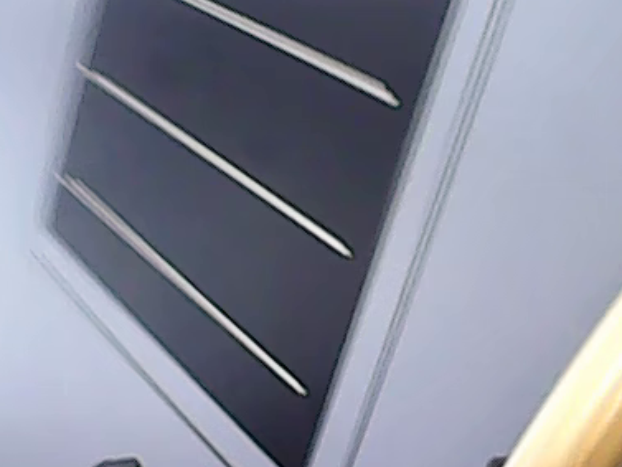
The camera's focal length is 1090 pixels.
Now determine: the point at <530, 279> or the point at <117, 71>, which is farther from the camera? the point at <117, 71>
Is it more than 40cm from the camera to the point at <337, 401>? no
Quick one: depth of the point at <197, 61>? approximately 21.7cm
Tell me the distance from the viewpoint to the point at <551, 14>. approximately 14.6cm
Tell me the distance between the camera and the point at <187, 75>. approximately 21.9cm
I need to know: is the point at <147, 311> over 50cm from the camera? no
